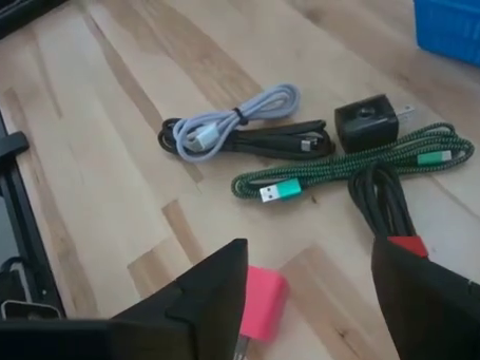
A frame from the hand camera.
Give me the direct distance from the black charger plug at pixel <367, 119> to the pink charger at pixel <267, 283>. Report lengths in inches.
They're about 5.3 in apart.
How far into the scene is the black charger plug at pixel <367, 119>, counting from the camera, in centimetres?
I'd estimate 24.5 cm.
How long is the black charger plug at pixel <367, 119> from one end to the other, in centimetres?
It comes to about 5.8 cm.
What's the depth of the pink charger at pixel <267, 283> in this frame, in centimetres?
The pink charger at pixel <267, 283> sits about 20.3 cm away.
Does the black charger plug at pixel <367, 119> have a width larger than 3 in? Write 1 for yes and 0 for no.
0
